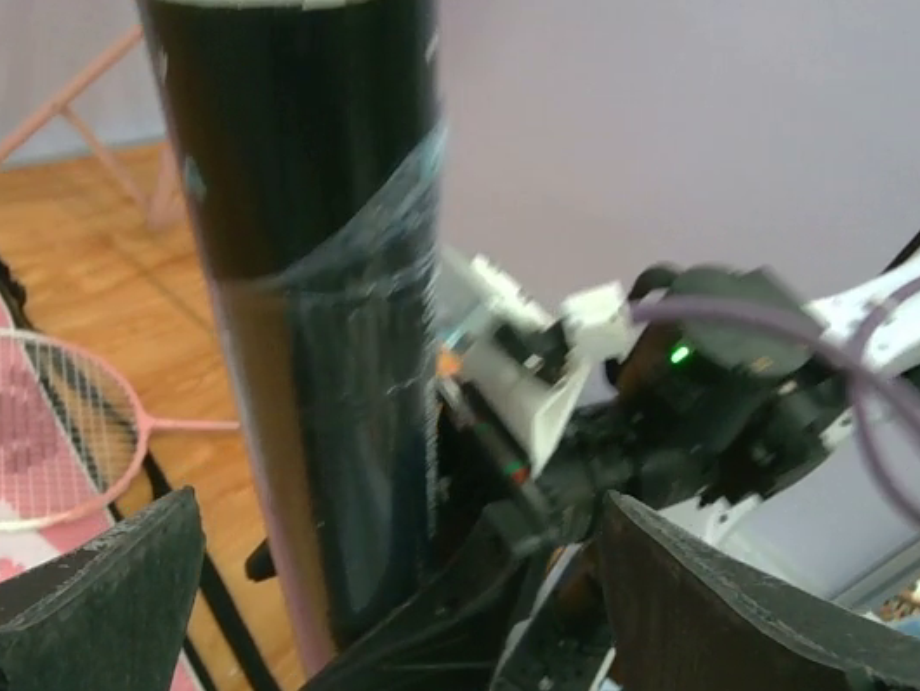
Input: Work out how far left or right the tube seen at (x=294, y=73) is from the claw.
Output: left 2.1 cm
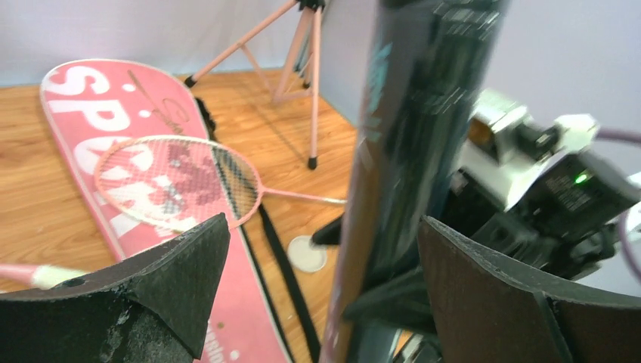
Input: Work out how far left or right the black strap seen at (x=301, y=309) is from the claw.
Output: left 3.4 cm
